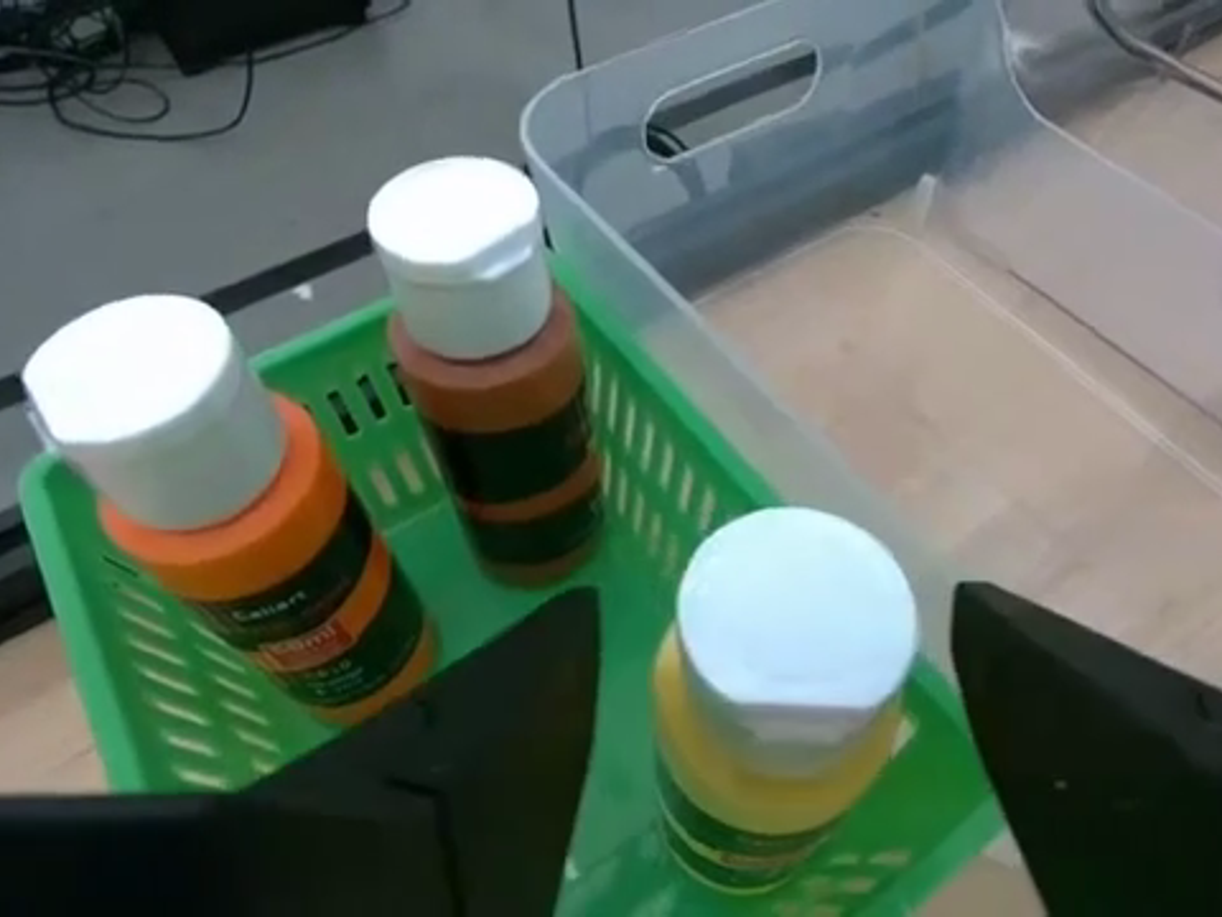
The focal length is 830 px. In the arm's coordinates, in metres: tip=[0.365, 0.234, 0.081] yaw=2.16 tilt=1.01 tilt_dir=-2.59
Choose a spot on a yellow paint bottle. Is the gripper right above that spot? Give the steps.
Yellow paint bottle: at (793, 640)
Spot straight below the gripper: (770, 610)
Offset right in the image ≈ -0.001 m
Offset up in the image ≈ -0.012 m
Image right, in the arm's axes = (cos(yaw), sin(yaw)) = (cos(2.16), sin(2.16)) = (-0.556, 0.831)
Image up, in the arm's axes = (-sin(yaw), cos(yaw)) = (-0.831, -0.556)
Move = offset right × image right + offset up × image up = -0.001 × (-0.556, 0.831) + (-0.012) × (-0.831, -0.556) = (0.011, 0.006) m
Target = tip + move = (0.365, 0.234) + (0.011, 0.006) = (0.376, 0.240) m
Distance to move = √(0.011² + 0.006²) = 0.013 m
Lined up (within 0.02 m)? 0.013 < 0.02, so yes
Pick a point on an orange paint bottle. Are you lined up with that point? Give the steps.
Orange paint bottle: at (232, 510)
Spot straight below the gripper: (770, 610)
Offset right in the image ≈ -0.078 m
Offset up in the image ≈ 0.018 m
Image right, in the arm's axes = (cos(yaw), sin(yaw)) = (cos(2.16), sin(2.16)) = (-0.556, 0.831)
Image up, in the arm's axes = (-sin(yaw), cos(yaw)) = (-0.831, -0.556)
Move = offset right × image right + offset up × image up = -0.078 × (-0.556, 0.831) + 0.018 × (-0.831, -0.556) = (0.028, -0.075) m
Target = tip + move = (0.365, 0.234) + (0.028, -0.075) = (0.393, 0.159) m
Distance to move = √(0.028² + (-0.075)²) = 0.080 m
Lined up (within 0.02 m)? 0.080 ≥ 0.02, so no
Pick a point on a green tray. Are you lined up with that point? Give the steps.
Green tray: at (197, 727)
Spot straight below the gripper: (770, 610)
Offset right in the image ≈ -0.098 m
Offset up in the image ≈ 0.002 m
Image right, in the arm's axes = (cos(yaw), sin(yaw)) = (cos(2.16), sin(2.16)) = (-0.556, 0.831)
Image up, in the arm's axes = (-sin(yaw), cos(yaw)) = (-0.831, -0.556)
Move = offset right × image right + offset up × image up = -0.098 × (-0.556, 0.831) + 0.002 × (-0.831, -0.556) = (0.053, -0.083) m
Target = tip + move = (0.365, 0.234) + (0.053, -0.083) = (0.418, 0.151) m
Distance to move = √(0.053² + (-0.083)²) = 0.098 m
Lined up (within 0.02 m)? 0.098 ≥ 0.02, so no
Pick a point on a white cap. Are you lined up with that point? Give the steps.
White cap: at (154, 406)
Spot straight below the gripper: (770, 610)
Offset right in the image ≈ -0.082 m
Offset up in the image ≈ 0.020 m
Image right, in the arm's axes = (cos(yaw), sin(yaw)) = (cos(2.16), sin(2.16)) = (-0.556, 0.831)
Image up, in the arm's axes = (-sin(yaw), cos(yaw)) = (-0.831, -0.556)
Move = offset right × image right + offset up × image up = -0.082 × (-0.556, 0.831) + 0.020 × (-0.831, -0.556) = (0.029, -0.079) m
Target = tip + move = (0.365, 0.234) + (0.029, -0.079) = (0.394, 0.155) m
Distance to move = √(0.029² + (-0.079)²) = 0.084 m
Lined up (within 0.02 m)? 0.084 ≥ 0.02, so no
